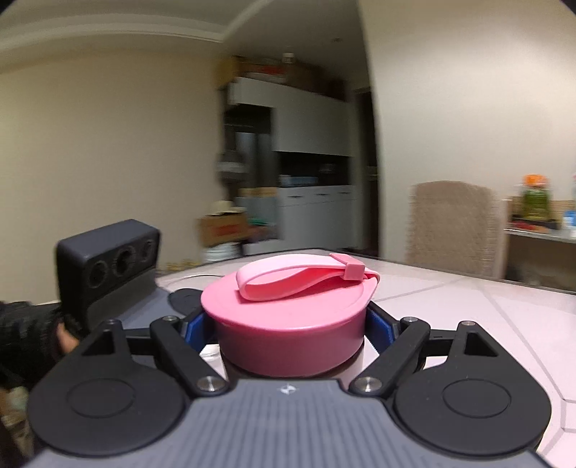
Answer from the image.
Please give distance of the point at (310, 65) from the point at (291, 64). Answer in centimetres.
roughly 31.2 cm

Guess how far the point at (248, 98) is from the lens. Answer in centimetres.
roughly 214.5 cm

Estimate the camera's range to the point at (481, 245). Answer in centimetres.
roughly 92.6 cm

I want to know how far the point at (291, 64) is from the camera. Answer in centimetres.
roughly 229.8 cm

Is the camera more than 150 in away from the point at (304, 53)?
no

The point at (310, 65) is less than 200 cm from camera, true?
no

